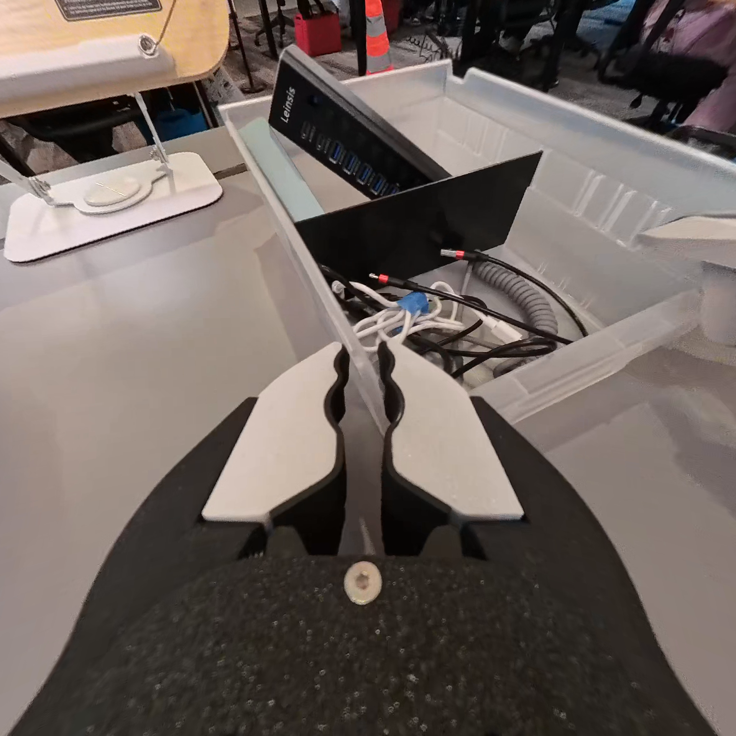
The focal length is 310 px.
i need the depth for the spot at pixel [66, 11]
I need it in m. Answer in a sentence. The spot at pixel [66, 11] lies at roughly 0.228 metres from the camera.
i need the depth for the spot at pixel [366, 472]
I need it in m. Answer in a sentence. The spot at pixel [366, 472] lies at roughly 0.178 metres from the camera.
i need the depth for the spot at pixel [239, 60]
I need it in m. Answer in a sentence. The spot at pixel [239, 60] lies at roughly 3.341 metres from the camera.
